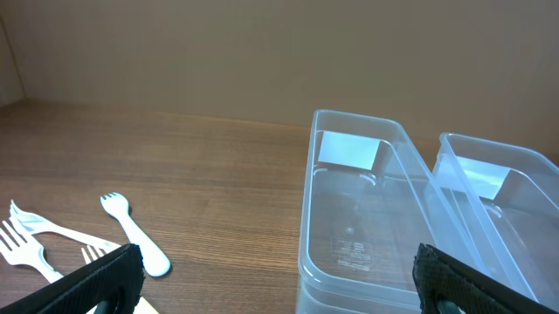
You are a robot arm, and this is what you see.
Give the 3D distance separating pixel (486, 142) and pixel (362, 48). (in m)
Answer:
0.273 m
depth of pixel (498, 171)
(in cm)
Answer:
41.3 cm
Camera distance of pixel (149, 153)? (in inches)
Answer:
18.2 in
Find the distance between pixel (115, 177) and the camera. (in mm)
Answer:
400 mm
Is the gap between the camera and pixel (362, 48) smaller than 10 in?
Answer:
nope
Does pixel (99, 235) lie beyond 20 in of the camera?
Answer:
nope
